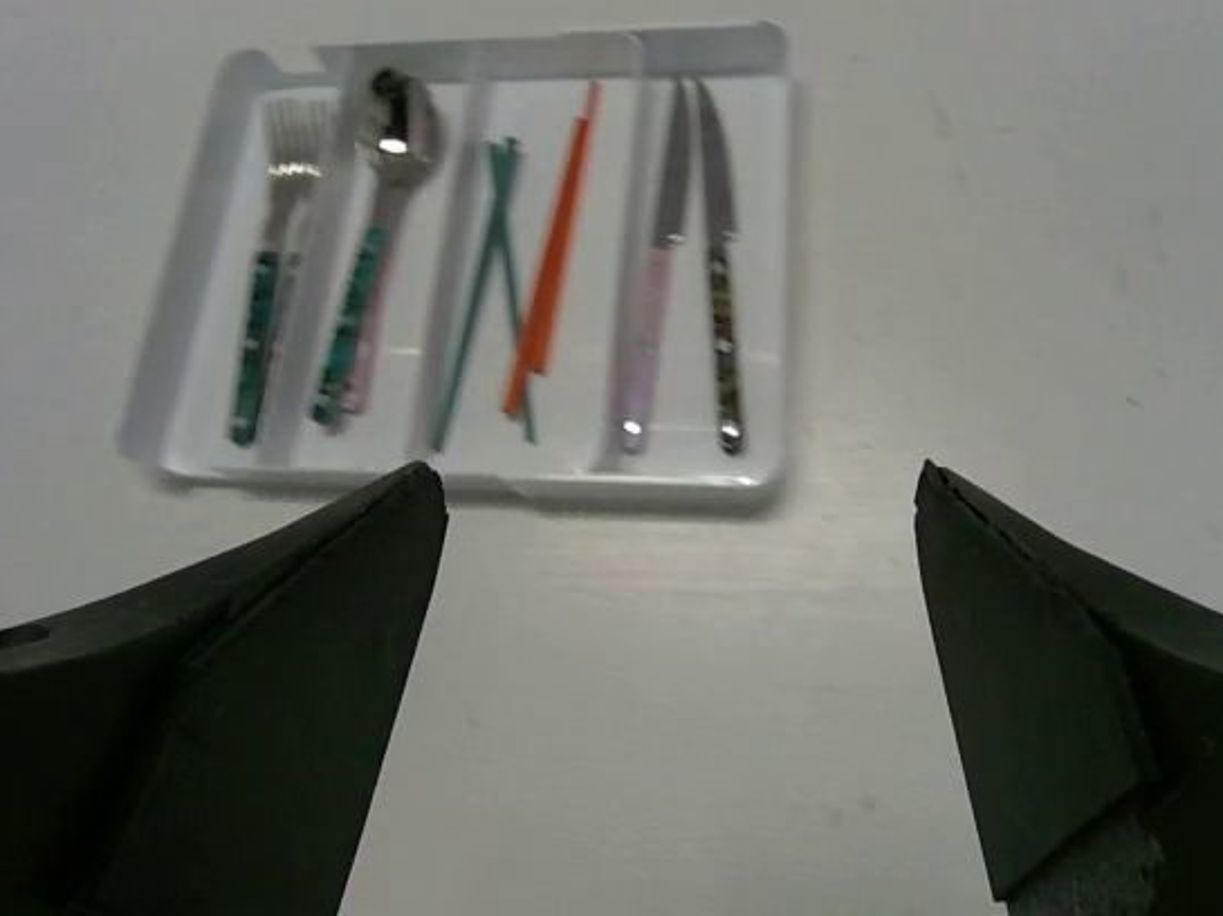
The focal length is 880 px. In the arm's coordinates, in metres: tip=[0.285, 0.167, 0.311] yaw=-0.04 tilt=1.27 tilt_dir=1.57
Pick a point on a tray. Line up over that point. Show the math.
Tray: at (467, 479)
Going straight down, the gripper lands at: (780, 650)
Error right in the image ≈ -0.155 m
Error up in the image ≈ 0.081 m
Image right, in the arm's axes = (cos(yaw), sin(yaw)) = (cos(-0.04), sin(-0.04)) = (0.999, -0.040)
Image up, in the arm's axes = (-sin(yaw), cos(yaw)) = (0.040, 0.999)
Move = error right × image right + error up × image up = -0.155 × (0.999, -0.040) + 0.081 × (0.040, 0.999) = (-0.152, 0.087) m
Goal = tip + move = (0.285, 0.167) + (-0.152, 0.087) = (0.133, 0.254) m
Length of the move = √((-0.152)² + 0.087²) = 0.175 m
Lined up before the move (within 0.02 m)? 0.175 ≥ 0.02, so no
